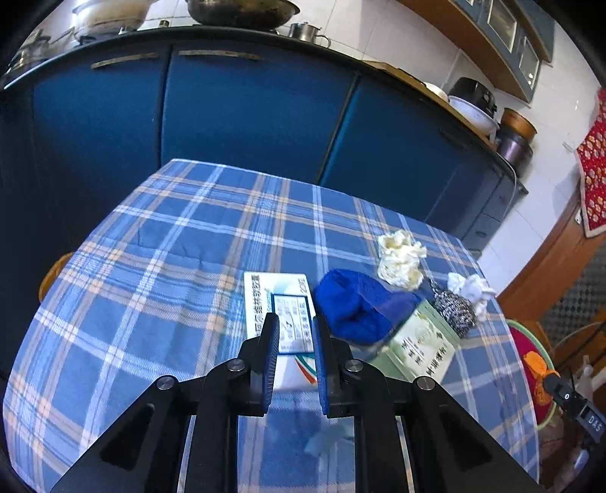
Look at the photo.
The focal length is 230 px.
Q: Point (314, 267) is how far from the camera in cm?
A: 22.7 cm.
Q: How much further away from here is point (322, 173) than point (188, 209) in cm?
A: 30.4 cm.
Q: Distance of point (212, 192) from camera < 20 cm? (yes/no)
A: No.
